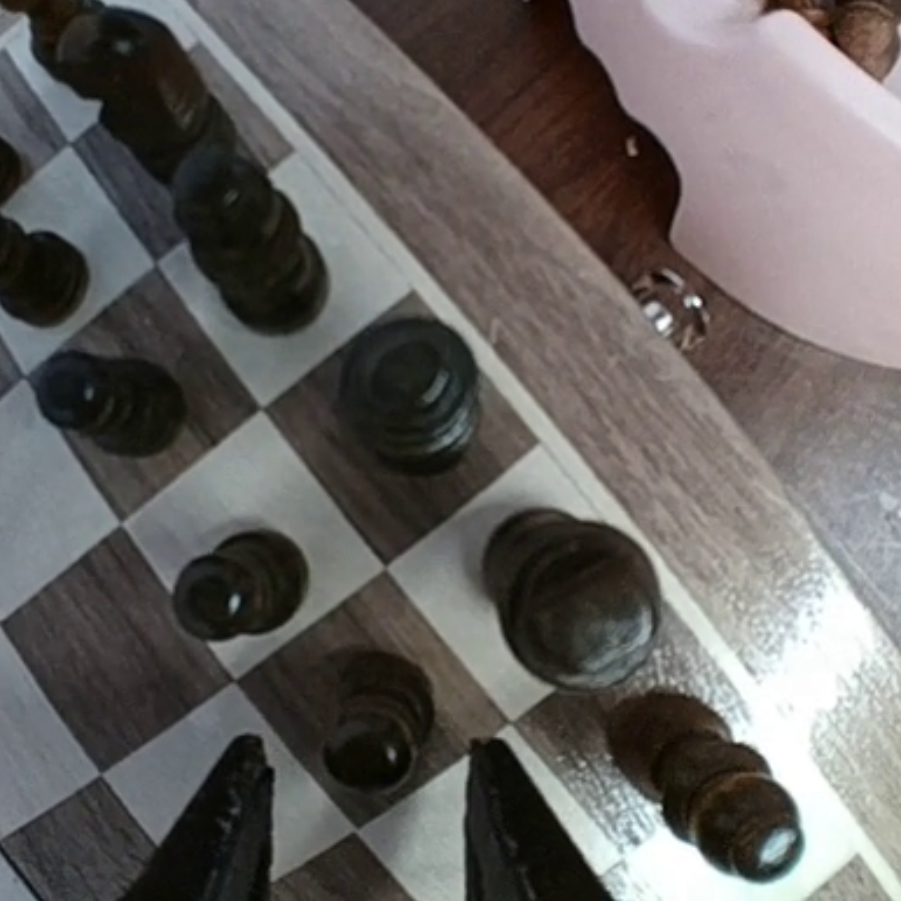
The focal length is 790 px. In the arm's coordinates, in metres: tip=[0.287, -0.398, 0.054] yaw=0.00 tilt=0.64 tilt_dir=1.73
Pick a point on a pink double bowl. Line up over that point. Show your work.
Pink double bowl: pixel (897, 220)
Where the gripper would land: (369, 771)
Offset right in the picture ~ 0.080 m
Offset up in the picture ~ 0.074 m
Picture right, in the arm's axes = (cos(yaw), sin(yaw)) = (cos(0.00), sin(0.00)) = (1.000, 0.000)
Picture up, in the arm's axes = (-sin(yaw), cos(yaw)) = (0.000, 1.000)
Move = offset right * picture right + offset up * picture up = 0.080 * (1.000, 0.000) + 0.074 * (0.000, 1.000) = (0.080, 0.074) m
New position = tip + move = (0.287, -0.398) + (0.080, 0.074) = (0.367, -0.324) m
Distance to move = sqrt(0.080**2 + 0.074**2) = 0.109 m
Lined up to begin with (within 0.02 m)? 0.109 >= 0.02, so no
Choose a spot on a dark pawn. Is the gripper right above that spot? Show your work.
Dark pawn: pixel (722, 799)
Where the gripper would land: (369, 771)
Offset right in the picture ~ 0.041 m
Offset up in the picture ~ 0.000 m
Picture right, in the arm's axes = (cos(yaw), sin(yaw)) = (cos(0.00), sin(0.00)) = (1.000, 0.000)
Picture up, in the arm's axes = (-sin(yaw), cos(yaw)) = (0.000, 1.000)
Move = offset right * picture right + offset up * picture up = 0.041 * (1.000, 0.000) + 0.000 * (0.000, 1.000) = (0.041, 0.000) m
New position = tip + move = (0.287, -0.398) + (0.041, 0.000) = (0.328, -0.398) m
Distance to move = sqrt(0.041**2 + 0.000**2) = 0.041 m
Lined up (within 0.02 m)? 0.041 >= 0.02, so no
